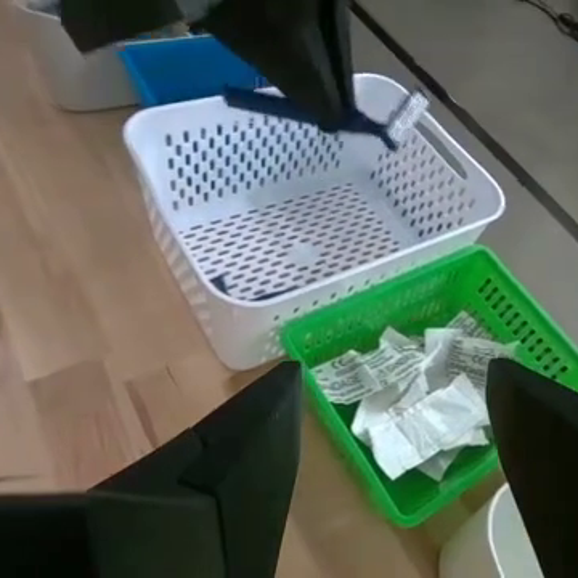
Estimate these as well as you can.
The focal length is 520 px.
Query: The blue bin at x=180, y=69 is the target. How far do I shift sideways and vertically to align? A rough figure will do.
Result: Needs 6 in to the left and 3 in up to point at the blue bin at x=180, y=69.
Query: left/right distance from the fingertips to the white perforated bin at x=299, y=214
A rough figure will do.
Result: 2 in to the left.
Query: Is the green basket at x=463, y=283 less than 20 in from the gripper's fingertips?
Result: Yes
Query: How much more forward travel do the fingers need to be level with the blue bin at x=180, y=69? A rough figure will do.
Result: 14 in more.
